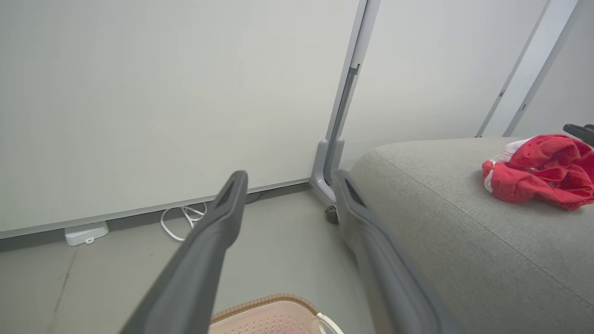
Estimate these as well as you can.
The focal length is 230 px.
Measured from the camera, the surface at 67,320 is 415mm away.
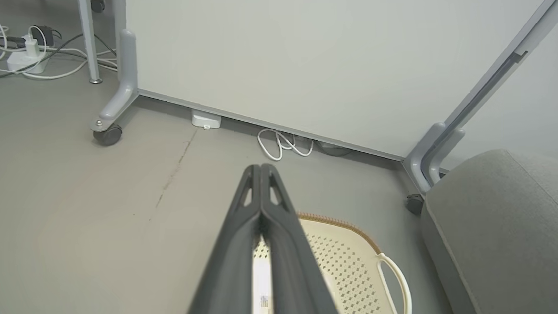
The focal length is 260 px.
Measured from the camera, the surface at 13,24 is 967mm away.
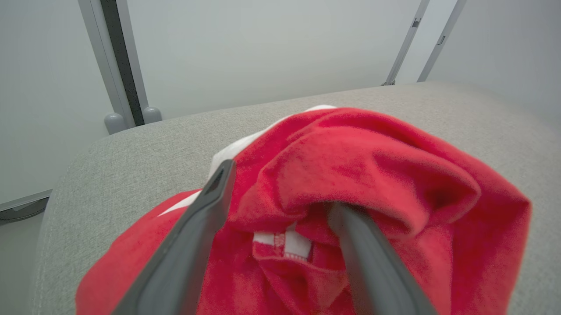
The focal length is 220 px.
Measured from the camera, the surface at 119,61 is 427mm away.
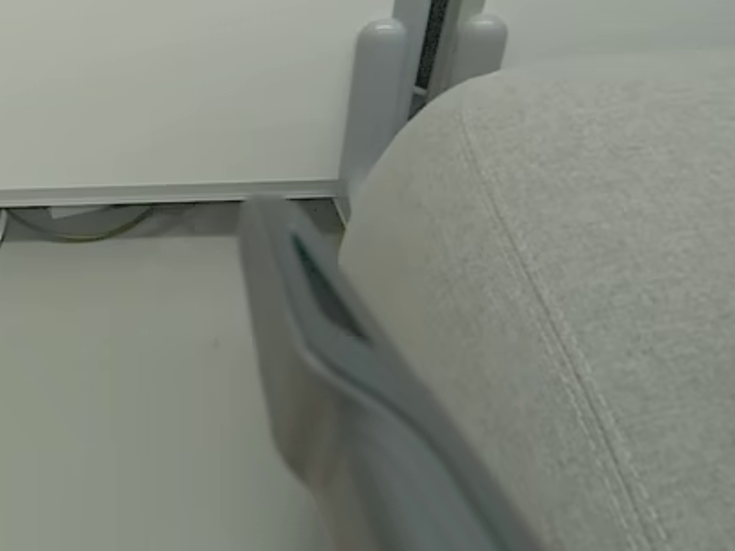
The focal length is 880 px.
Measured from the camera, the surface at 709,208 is 378mm away.
